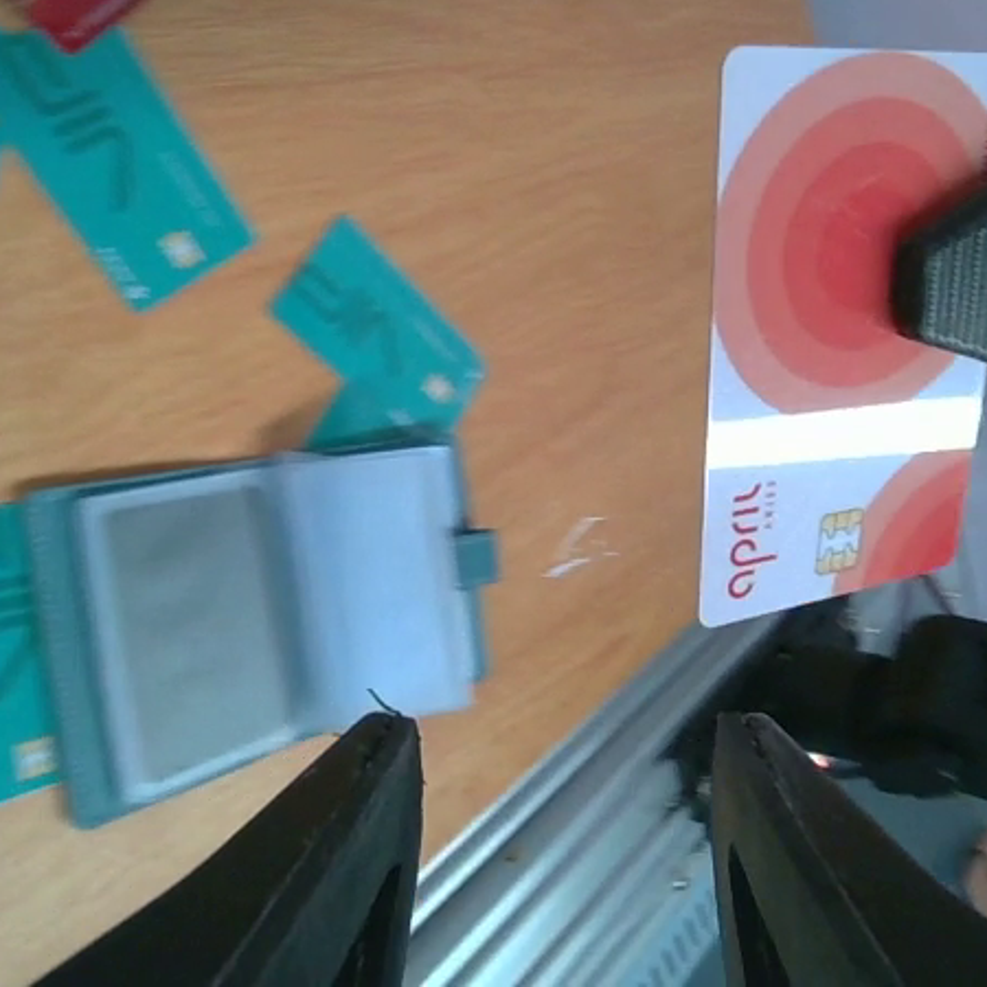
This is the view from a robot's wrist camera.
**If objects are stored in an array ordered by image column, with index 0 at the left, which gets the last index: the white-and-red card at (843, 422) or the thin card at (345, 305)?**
the white-and-red card

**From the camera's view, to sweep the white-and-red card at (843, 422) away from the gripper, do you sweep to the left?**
no

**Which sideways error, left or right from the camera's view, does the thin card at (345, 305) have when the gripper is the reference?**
left

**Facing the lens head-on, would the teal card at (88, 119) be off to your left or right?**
right

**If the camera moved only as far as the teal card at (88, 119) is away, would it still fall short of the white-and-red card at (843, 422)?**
no

